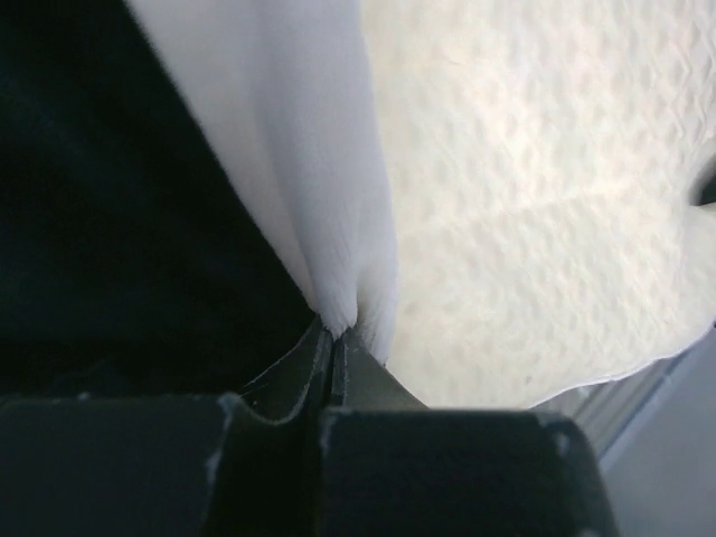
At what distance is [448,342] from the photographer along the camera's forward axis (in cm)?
18.8

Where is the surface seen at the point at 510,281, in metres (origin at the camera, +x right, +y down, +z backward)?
(0.069, 0.004, -0.196)

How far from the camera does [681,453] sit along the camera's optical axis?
48.6 cm

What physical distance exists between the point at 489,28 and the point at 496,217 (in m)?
0.073

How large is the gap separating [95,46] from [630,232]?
0.242m

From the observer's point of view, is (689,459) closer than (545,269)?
No

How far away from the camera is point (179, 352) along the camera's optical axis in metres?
0.145

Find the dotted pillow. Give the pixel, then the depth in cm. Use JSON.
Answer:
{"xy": [537, 203], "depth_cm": 19.6}

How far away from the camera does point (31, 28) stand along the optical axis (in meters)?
0.106

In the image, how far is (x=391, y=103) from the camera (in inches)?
6.14

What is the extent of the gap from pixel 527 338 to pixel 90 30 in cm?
20.0

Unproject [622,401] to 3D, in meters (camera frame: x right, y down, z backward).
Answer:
(0.247, 0.120, -0.401)

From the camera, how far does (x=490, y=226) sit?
18.6cm

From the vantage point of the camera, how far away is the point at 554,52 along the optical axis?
0.591 feet

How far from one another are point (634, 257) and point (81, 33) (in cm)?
25.6

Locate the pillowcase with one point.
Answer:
(303, 169)

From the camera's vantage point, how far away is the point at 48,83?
111 mm

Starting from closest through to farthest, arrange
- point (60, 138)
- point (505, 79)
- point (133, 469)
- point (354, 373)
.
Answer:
1. point (133, 469)
2. point (354, 373)
3. point (60, 138)
4. point (505, 79)

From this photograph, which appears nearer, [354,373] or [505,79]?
[354,373]
